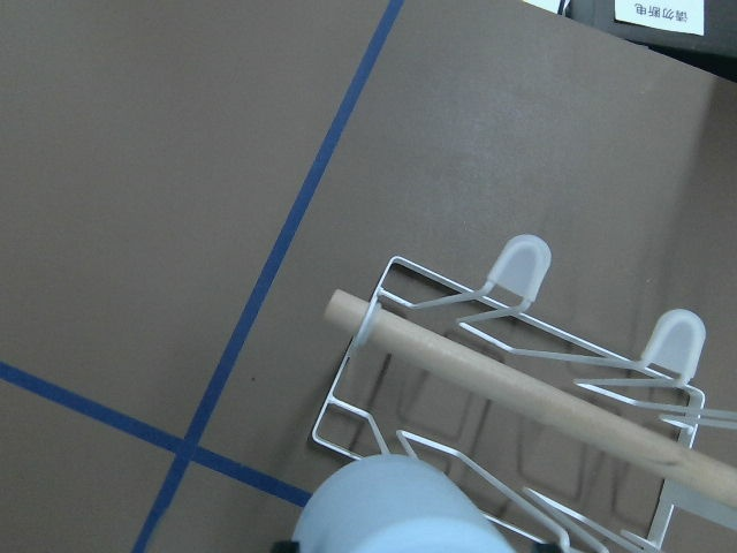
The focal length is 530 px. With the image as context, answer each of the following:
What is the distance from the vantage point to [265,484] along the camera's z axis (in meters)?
0.340

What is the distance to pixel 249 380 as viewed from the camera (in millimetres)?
352

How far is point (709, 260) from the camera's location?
38.3cm

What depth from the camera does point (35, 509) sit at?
1.086 ft

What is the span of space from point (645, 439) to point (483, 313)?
0.180 meters

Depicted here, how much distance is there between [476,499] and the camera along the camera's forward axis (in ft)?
1.124

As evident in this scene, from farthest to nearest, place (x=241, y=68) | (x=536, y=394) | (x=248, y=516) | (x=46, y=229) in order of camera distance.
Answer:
1. (x=241, y=68)
2. (x=46, y=229)
3. (x=248, y=516)
4. (x=536, y=394)

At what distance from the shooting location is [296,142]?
0.386 meters

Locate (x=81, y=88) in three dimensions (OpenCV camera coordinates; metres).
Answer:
(-0.210, -0.136, 0.387)

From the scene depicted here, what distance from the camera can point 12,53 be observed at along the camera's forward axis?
0.390 meters

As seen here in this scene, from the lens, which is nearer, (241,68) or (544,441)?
(544,441)

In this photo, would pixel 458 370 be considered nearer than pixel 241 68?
Yes

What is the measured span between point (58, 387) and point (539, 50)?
1.375ft

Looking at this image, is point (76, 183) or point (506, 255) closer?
point (506, 255)

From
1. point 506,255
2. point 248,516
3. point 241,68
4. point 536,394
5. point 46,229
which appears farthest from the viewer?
point 241,68

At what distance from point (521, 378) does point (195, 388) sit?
0.770 ft

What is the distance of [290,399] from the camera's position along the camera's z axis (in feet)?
1.150

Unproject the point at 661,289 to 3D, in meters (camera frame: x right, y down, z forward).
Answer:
(0.207, 0.011, 0.378)

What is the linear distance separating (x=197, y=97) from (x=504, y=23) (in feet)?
0.790

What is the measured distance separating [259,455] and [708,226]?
0.356 meters

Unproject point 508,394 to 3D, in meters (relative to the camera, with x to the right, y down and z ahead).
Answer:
(0.049, 0.042, 0.189)

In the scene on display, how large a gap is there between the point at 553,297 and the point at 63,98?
37.8 cm

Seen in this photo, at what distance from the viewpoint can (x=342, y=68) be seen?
39.9cm
